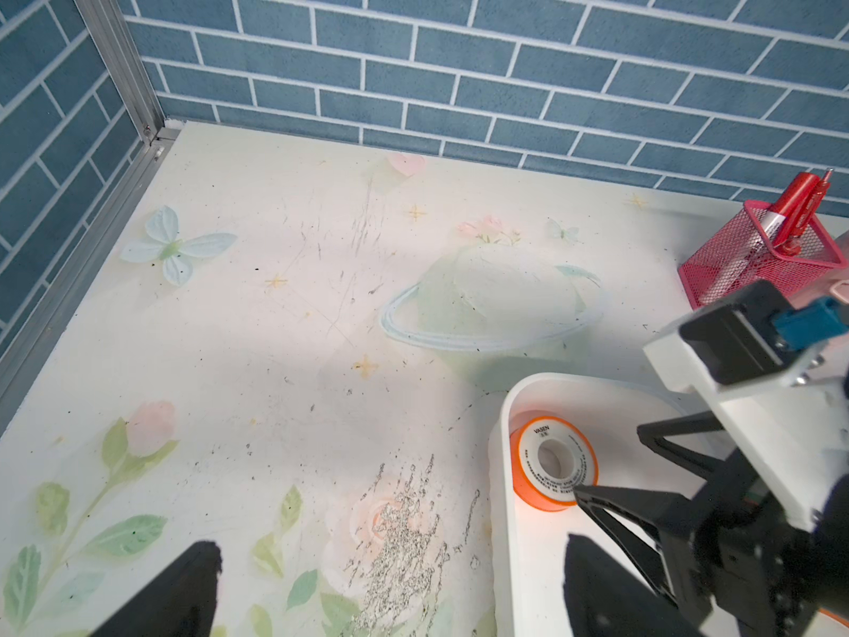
Q1. how far forward must the claw go to be level with the orange-flanged white sealing-tape spool located at 551,449
1) 16.0 cm
2) 5.7 cm
3) 9.6 cm
4) 26.7 cm
A1. 1) 16.0 cm

Q2. From the jaws, how far left or right is the orange-flanged white sealing-tape spool located at 551,449?
1) right 13.2 cm
2) left 13.2 cm
A2. 1) right 13.2 cm

